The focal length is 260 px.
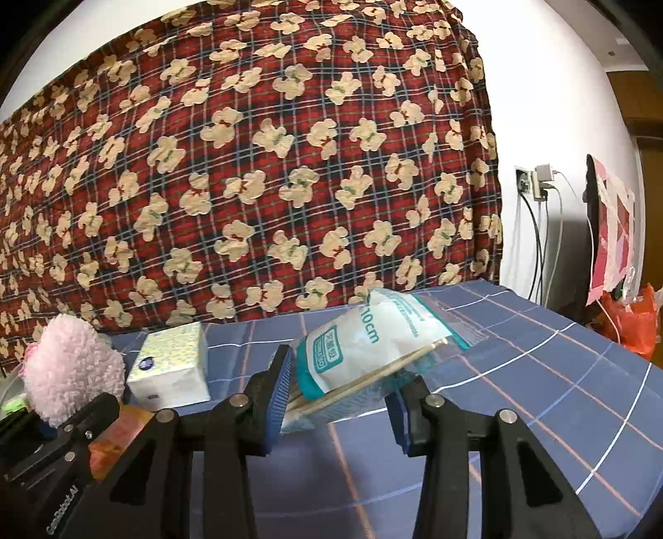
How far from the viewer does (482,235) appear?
1.735ft

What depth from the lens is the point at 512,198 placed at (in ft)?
1.83

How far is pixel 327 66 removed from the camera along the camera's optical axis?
0.36 m

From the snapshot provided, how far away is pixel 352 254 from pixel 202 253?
0.923 ft

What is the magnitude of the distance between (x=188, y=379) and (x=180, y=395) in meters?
0.03

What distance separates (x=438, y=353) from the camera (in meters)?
0.08

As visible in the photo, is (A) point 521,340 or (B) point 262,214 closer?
(A) point 521,340

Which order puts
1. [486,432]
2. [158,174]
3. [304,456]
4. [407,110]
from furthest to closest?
[407,110] > [158,174] > [304,456] > [486,432]

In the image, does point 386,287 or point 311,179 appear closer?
point 311,179

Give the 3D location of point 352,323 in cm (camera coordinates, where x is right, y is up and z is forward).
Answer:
(0.7, -1.4, 9.4)

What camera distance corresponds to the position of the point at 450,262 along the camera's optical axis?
1.795ft

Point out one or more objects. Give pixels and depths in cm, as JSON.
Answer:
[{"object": "swab bag", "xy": [364, 357], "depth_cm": 8.5}]

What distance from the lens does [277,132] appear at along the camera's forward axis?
385mm

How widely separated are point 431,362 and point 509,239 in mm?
701

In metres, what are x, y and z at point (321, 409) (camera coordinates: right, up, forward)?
(-0.005, -0.046, 0.087)

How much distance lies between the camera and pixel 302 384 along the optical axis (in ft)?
0.31

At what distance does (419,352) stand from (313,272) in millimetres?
416

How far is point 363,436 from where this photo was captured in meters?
0.20
